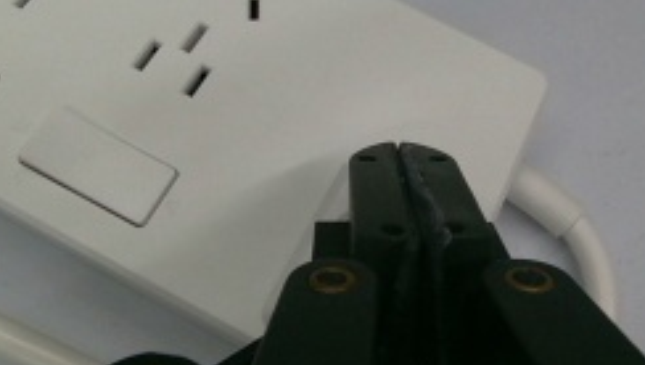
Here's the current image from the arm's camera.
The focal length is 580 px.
What is the range offset of the point at (606, 160) behind the power strip @ (196, 85)?
Answer: 2.2 cm.
Need depth of the point at (112, 218) from the camera.
Answer: 11.5 cm.
What distance separates the point at (181, 286) from the camera?
Answer: 11.1 cm.
The point at (556, 43): more than 27 cm from the lens or not? True or false?
Answer: False.
